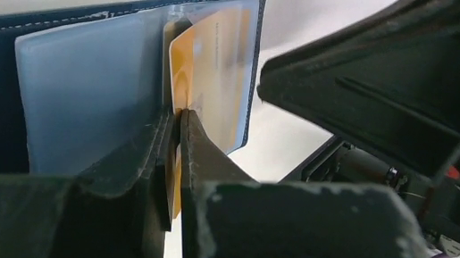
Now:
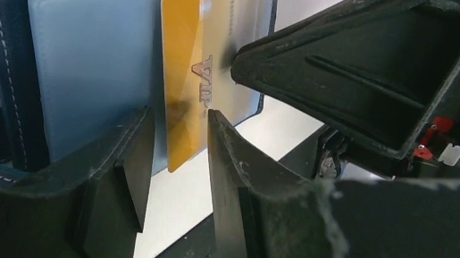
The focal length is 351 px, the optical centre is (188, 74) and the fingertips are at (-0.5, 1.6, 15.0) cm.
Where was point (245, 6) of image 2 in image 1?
[228, 43]
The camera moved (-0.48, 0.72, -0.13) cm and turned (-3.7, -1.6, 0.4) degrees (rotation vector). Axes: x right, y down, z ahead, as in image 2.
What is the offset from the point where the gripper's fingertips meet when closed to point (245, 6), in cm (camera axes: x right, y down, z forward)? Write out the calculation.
Same point in image 1: (228, 43)
Lens distortion: small
Without the rotation = (228, 43) rotated by (3.7, 1.6, -0.4) degrees = (238, 20)
Parallax in y = 20 − 6 = 14 px
Pixels from centre = 20 − 74 = -54 px
Depth = (focal length × move down − pixels from centre × move ahead) ÷ parallax = (351 × 0.72 − (-54) × (-0.13)) ÷ 14 = (252.72 − 7.02) ÷ 14 = 245.7 ÷ 14 = 17.6 cm
Right of the camera = (x − centre x) × depth ÷ focal length = (245 − 188) × 17.6 ÷ 351 = 2.9 cm
Down from the camera = (y − centre y) × depth ÷ focal length = (6 − 74) × 17.6 ÷ 351 = -3.4 cm
Offset = (right, down, depth) − fingertips = (2.9, -3.4, 17.6) − (-0.5, 1.6, 15.0) = (3.4, -5.0, 2.6) cm
Would the fingertips close on that exact spot? no
